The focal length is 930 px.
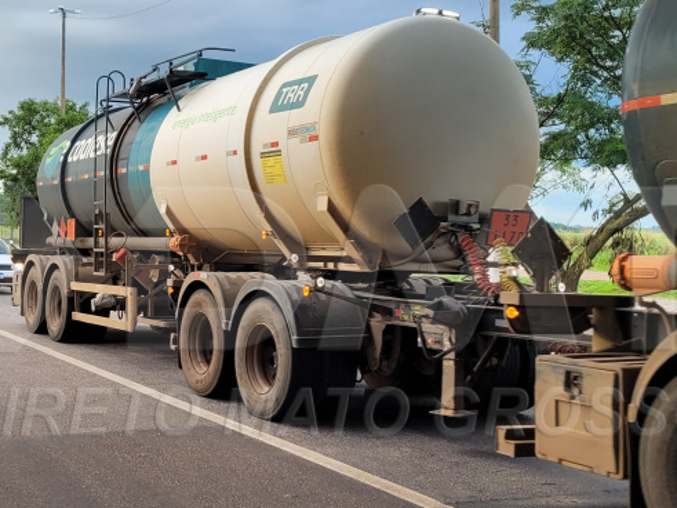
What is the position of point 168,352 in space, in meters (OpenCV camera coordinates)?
(-2.27, 1.32, 12.33)

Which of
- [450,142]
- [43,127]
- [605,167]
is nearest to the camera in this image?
[450,142]

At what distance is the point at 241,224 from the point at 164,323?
218cm

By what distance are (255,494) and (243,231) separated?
3853mm

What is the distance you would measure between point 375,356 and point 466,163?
177 centimetres

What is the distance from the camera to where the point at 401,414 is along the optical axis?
8.29m

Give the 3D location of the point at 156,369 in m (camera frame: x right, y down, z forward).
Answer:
(-2.12, 1.34, 10.73)

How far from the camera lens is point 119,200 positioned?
11483 millimetres

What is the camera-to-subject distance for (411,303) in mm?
7173

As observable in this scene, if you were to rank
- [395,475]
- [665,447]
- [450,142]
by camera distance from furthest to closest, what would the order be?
1. [450,142]
2. [395,475]
3. [665,447]

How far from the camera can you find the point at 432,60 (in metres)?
7.36

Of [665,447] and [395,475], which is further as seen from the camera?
[395,475]

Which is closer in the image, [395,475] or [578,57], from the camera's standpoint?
[395,475]

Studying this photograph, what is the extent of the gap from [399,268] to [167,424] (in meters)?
2.31

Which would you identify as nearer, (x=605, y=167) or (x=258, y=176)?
(x=258, y=176)

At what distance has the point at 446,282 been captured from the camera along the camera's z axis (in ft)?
26.0

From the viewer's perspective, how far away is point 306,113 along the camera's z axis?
7462mm

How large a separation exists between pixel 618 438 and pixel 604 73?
14025 mm

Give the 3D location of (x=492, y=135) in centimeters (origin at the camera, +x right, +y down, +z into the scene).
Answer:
(125, -95, 756)

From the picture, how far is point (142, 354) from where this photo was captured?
12.1 m

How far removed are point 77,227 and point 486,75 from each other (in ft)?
25.0

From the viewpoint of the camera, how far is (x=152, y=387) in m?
9.42

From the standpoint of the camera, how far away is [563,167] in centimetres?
1824
